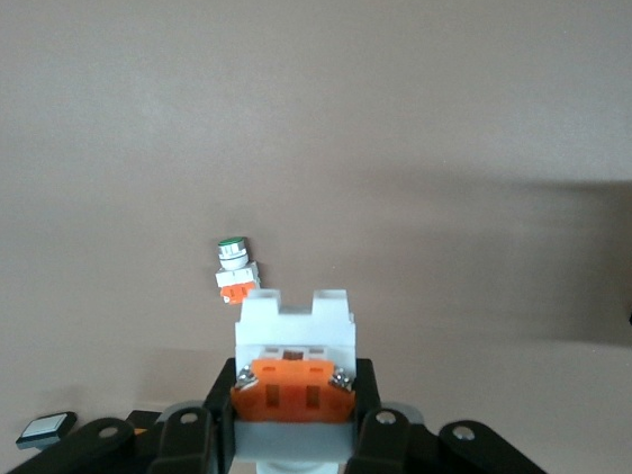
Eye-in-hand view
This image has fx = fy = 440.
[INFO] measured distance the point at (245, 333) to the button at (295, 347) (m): 0.017
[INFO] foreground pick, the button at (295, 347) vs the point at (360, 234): button at (295, 347)
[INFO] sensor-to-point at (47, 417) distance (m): 0.504
